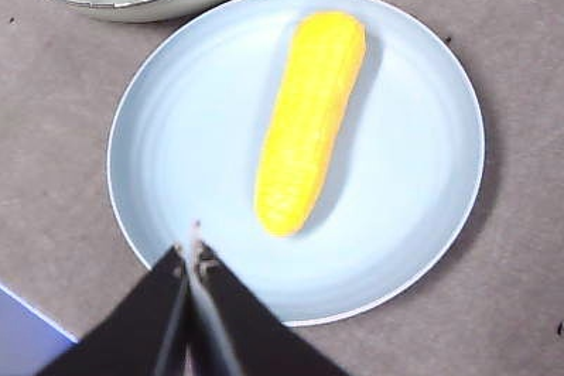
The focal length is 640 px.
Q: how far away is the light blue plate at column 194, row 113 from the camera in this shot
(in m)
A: 0.384 m
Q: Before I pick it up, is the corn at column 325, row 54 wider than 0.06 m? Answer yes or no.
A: no
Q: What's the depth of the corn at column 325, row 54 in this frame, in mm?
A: 340 mm
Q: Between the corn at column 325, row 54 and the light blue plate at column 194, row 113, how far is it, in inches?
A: 3.5 in
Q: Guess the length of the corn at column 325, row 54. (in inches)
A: 5.0 in
